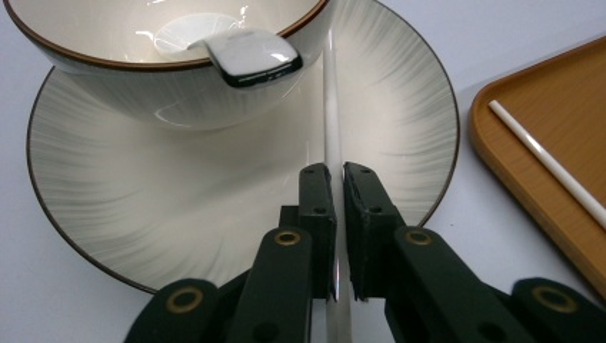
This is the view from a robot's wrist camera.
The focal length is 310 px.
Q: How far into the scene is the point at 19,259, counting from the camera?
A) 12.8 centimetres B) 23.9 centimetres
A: A
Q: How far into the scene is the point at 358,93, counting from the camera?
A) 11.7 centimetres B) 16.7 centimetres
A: B
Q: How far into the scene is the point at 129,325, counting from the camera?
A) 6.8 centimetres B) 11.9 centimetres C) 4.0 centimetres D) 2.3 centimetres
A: B
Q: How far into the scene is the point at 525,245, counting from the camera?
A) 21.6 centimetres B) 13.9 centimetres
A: B
